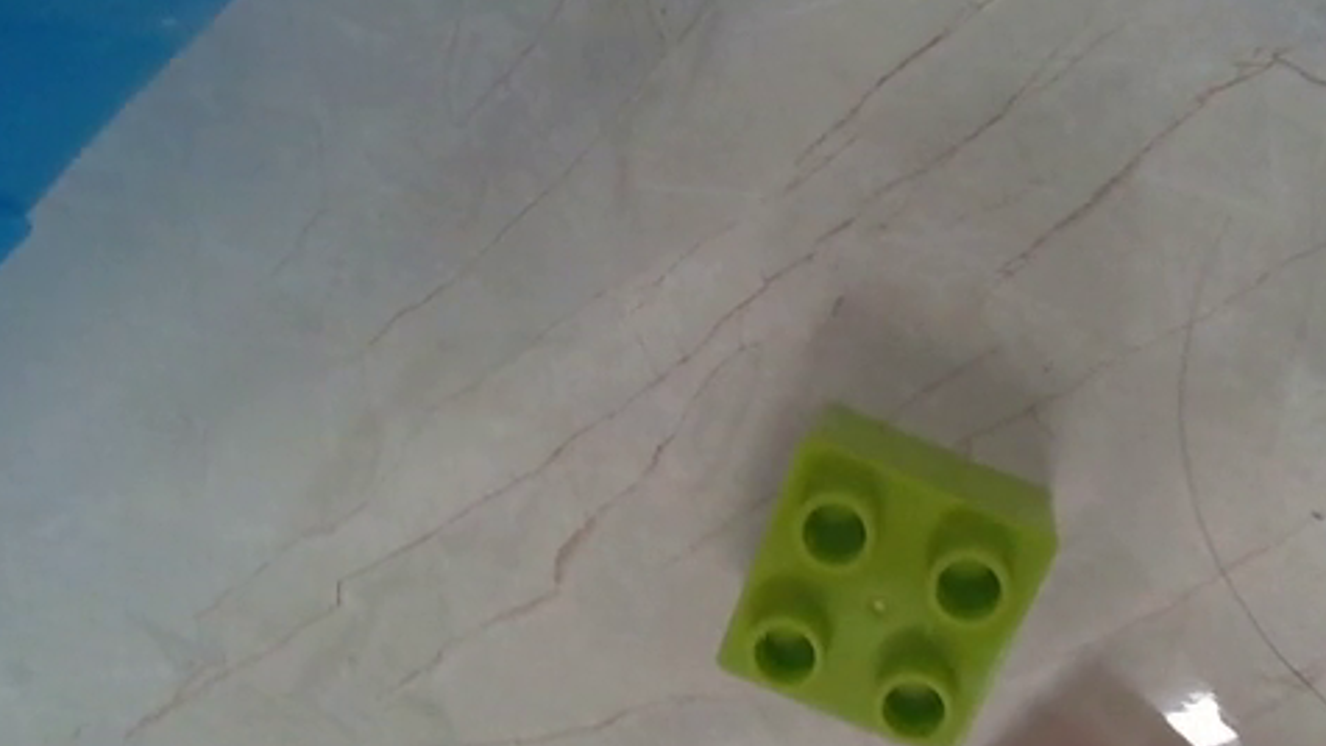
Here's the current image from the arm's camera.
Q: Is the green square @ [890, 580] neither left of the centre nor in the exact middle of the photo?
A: Yes.
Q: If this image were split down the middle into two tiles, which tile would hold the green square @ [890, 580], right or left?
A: Right.
